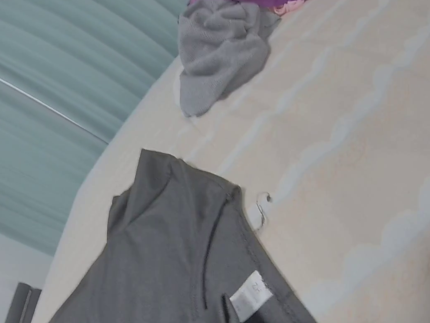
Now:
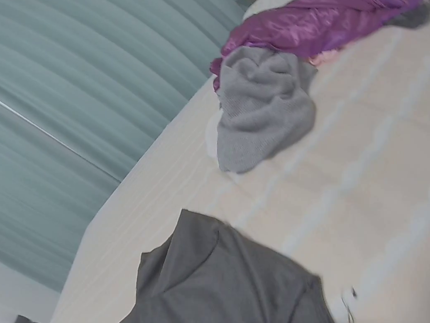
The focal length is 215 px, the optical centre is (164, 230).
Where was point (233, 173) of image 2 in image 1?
[193, 117]
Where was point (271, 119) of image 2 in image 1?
[220, 61]
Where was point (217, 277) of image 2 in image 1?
[167, 205]
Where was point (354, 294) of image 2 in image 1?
[269, 199]
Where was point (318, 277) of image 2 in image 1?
[240, 188]
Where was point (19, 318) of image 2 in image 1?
[20, 286]
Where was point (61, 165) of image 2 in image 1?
[50, 130]
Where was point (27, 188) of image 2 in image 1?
[18, 156]
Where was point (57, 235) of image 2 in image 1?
[52, 201]
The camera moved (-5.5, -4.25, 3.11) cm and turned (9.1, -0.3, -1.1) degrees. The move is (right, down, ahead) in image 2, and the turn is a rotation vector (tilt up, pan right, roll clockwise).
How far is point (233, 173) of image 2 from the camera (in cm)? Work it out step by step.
Same point in image 1: (193, 117)
Lens distortion: too large to triangulate
Estimated depth ~ 32.4 cm
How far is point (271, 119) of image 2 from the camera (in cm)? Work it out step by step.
Same point in image 1: (220, 61)
Lens distortion: too large to triangulate
Estimated depth ~ 23.3 cm
